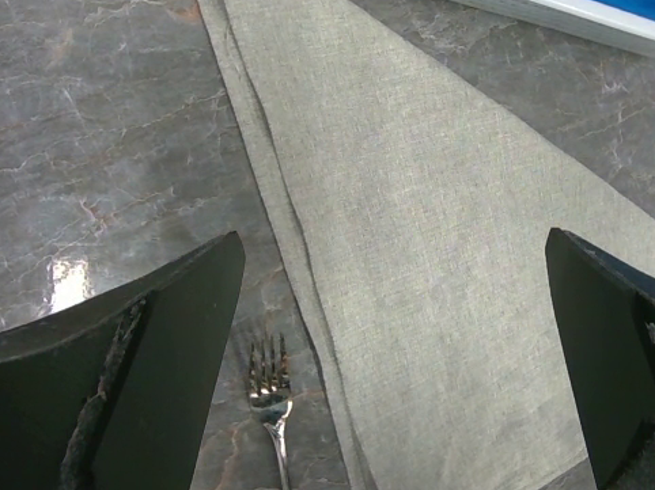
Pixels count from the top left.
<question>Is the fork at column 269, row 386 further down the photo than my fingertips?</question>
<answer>Yes.</answer>
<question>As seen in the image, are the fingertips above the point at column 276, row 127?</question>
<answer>No.</answer>
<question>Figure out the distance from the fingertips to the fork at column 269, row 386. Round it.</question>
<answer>9 inches.</answer>
